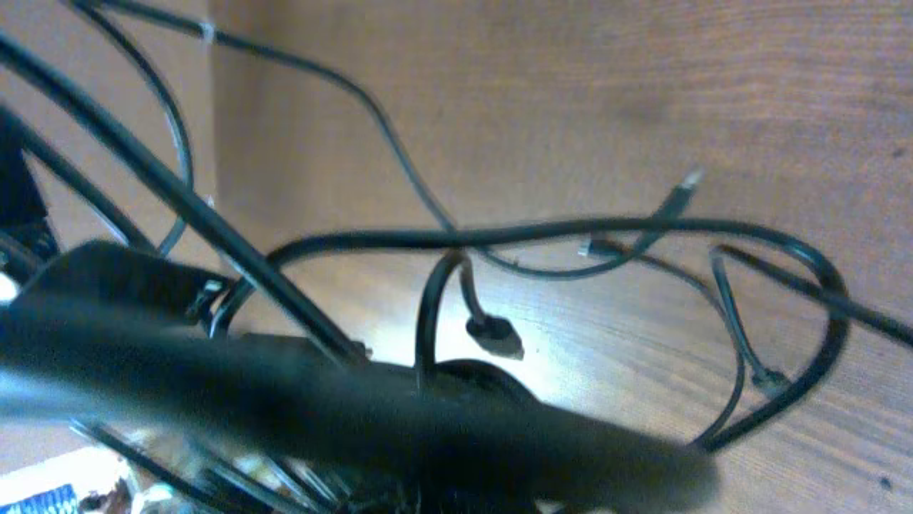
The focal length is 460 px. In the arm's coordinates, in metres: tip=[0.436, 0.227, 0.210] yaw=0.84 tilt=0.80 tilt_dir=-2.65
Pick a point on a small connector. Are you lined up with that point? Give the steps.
Small connector: at (772, 383)
Going straight down, the gripper lands at: (735, 268)
Gap right in the image ~ 0.024 m
Gap up in the image ~ -0.059 m
Image right, in the arm's axes = (cos(yaw), sin(yaw)) = (cos(0.84), sin(0.84)) = (0.667, 0.745)
Image up, in the arm's axes = (-sin(yaw), cos(yaw)) = (-0.745, 0.667)
Move = gap right * image right + gap up * image up = 0.024 * (0.667, 0.745) + (-0.059) * (-0.745, 0.667) = (0.060, -0.021) m
New position = tip + move = (0.436, 0.227) + (0.060, -0.021) = (0.496, 0.206) m
Length of the move = sqrt(0.060**2 + (-0.021)**2) = 0.064 m
Lined up (within 0.02 m)? 0.064 >= 0.02, so no
